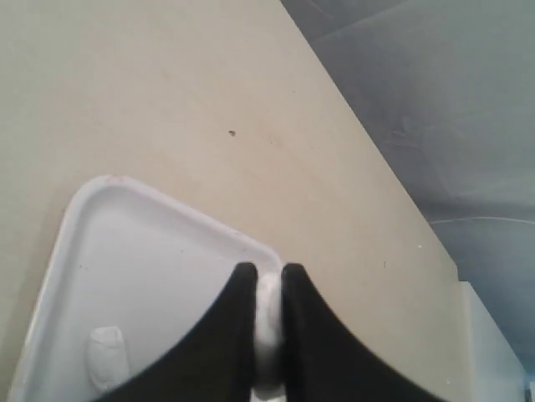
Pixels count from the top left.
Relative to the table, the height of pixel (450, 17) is 139 millimetres.
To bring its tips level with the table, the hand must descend 124 millimetres.
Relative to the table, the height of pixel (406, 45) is 73 millimetres.
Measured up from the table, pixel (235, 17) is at 0 millimetres.
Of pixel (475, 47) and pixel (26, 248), pixel (475, 47) is higher.
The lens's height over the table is 193 millimetres.
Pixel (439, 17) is 127 millimetres above the table.
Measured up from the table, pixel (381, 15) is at 58 millimetres.
